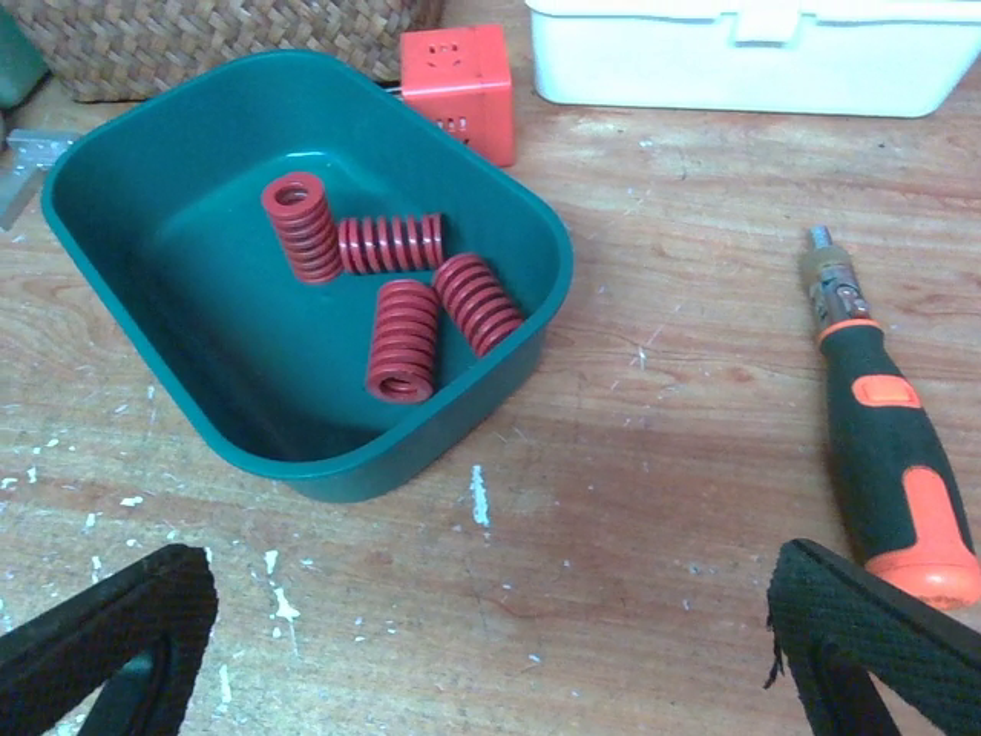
> Ignoring left-right and up-down, how far ahead of the fingers along the approach axis is the large red spring at pixel (295, 200)? I need it in meters. Digits only.
0.229
> What is the projected distance from the fingertips to the white box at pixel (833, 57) along the approach direction? I need it in meters. Digits only.
0.312
> What's the lateral misalignment of the white box relative to the jaws? I need it in meters.
0.192 right
> What's the remaining forward stroke to the teal tray at pixel (256, 351)? I need it in meters. Digits only.
0.196
> Figure out the distance from the fingertips to the screwdriver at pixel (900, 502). I need it in meters. Digits only.
0.188
> What's the horizontal offset of the large red spring at pixel (295, 200) from the tool tip in this view? I need it in meters.
0.100 left
> With respect to the gripper, is the teal tray at pixel (256, 351) located on the left or on the right?
left
